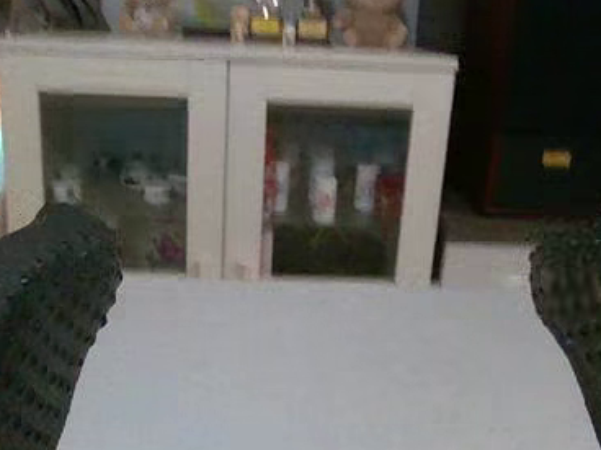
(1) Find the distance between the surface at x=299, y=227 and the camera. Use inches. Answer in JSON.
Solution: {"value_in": 43.2}
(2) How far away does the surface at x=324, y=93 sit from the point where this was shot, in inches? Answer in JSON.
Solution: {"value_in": 39.4}
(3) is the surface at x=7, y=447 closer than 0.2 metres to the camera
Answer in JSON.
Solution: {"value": true}
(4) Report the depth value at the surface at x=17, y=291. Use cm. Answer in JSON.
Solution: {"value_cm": 7.1}
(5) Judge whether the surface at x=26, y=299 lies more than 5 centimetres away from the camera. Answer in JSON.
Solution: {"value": true}
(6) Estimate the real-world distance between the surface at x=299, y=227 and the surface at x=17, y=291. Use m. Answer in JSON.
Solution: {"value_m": 1.026}
